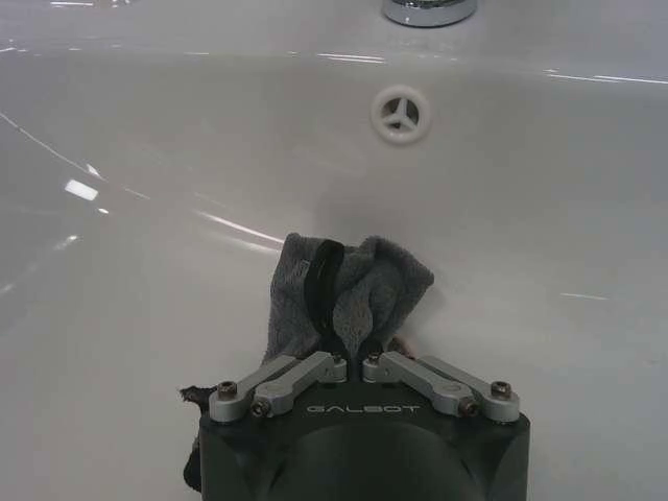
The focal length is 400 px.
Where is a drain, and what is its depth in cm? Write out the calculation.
Pixel: (400, 110)
Edges: (372, 114), (429, 114)
Size in pixels = 429 - 372 = 57 px
Physical size ≈ 2.6 cm
Depth = focal length * physical size / size in pixels = 400 * 2.6 / 57 = 18.2 cm
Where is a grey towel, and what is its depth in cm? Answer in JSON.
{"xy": [383, 297], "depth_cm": 18.6}
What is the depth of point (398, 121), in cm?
18.5
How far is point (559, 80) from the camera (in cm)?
15.9
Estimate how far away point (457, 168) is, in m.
0.187
